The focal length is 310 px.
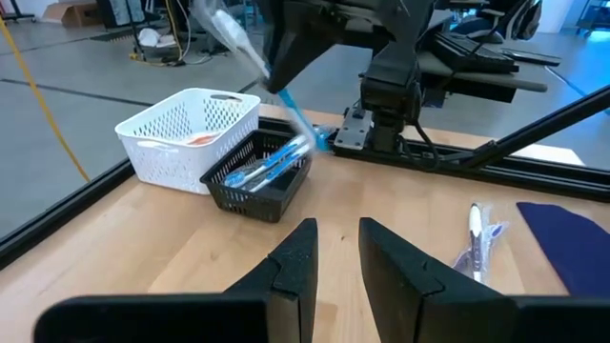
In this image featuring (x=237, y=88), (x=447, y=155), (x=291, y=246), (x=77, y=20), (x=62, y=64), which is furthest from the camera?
(x=77, y=20)

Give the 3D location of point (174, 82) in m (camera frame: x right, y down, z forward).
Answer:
(-1.469, -1.021, 3.401)

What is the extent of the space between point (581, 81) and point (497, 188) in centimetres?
400.2

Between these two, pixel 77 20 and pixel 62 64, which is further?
pixel 77 20

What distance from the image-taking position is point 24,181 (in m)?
1.842

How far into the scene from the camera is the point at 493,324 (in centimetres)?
4.0

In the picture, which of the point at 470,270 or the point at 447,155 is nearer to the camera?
the point at 470,270

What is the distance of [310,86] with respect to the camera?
3211 mm

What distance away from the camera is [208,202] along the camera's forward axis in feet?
1.387

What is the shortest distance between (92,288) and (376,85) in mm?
432

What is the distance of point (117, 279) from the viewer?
0.316 metres

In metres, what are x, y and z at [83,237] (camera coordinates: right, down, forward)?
(-0.266, 0.075, 0.362)

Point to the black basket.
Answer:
(272, 194)

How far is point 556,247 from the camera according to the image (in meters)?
0.368

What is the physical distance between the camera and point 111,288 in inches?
12.12

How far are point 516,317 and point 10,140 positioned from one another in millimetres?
3140

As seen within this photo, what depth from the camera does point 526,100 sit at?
3169 millimetres

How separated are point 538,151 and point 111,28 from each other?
635.0 cm
